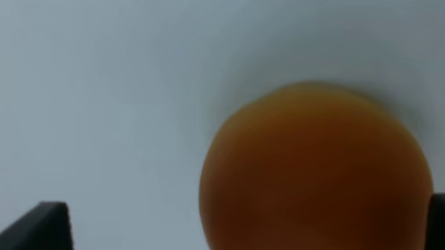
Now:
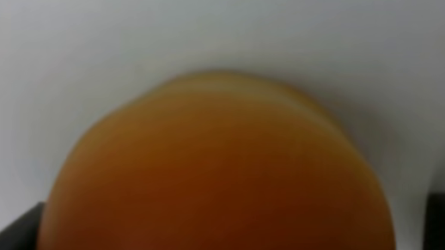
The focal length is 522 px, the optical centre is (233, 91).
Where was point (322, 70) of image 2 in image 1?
[327, 60]
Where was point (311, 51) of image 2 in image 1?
[319, 47]
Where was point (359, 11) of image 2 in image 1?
[350, 21]
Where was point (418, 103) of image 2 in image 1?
[394, 84]
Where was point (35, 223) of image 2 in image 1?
on the gripper
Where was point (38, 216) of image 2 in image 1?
on the gripper
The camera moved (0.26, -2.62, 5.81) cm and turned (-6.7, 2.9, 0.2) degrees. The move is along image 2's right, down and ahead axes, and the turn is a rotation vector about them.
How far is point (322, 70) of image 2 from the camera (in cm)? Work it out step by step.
Same point in image 1: (327, 60)
Lens distortion: small
Corrected for the turn = (327, 60) rotated by (6.7, -2.9, -0.2) degrees = (301, -2)
Parallax in y = -2 - 70 = -72 px
Pixels from centre = -2 - 91 = -93 px
Depth = (focal length * move down - pixels from centre * move ahead) / parallax = (522 * (-2.62) - (-93) * 5.81) / (-72) = (-1367.64 - (-540.33)) / (-72) = -827.31 / (-72) = 11.5 cm
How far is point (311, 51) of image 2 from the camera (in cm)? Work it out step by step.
Same point in image 1: (319, 47)
Lens distortion: small
Corrected for the turn = (319, 47) rotated by (6.7, -2.9, -0.2) degrees = (293, -15)
Parallax in y = -15 - 51 = -66 px
Pixels from centre = -15 - 91 = -106 px
Depth = (focal length * move down - pixels from centre * move ahead) / parallax = (522 * (-2.62) - (-106) * 5.81) / (-66) = (-1367.64 - (-615.86)) / (-66) = -751.78 / (-66) = 11.4 cm
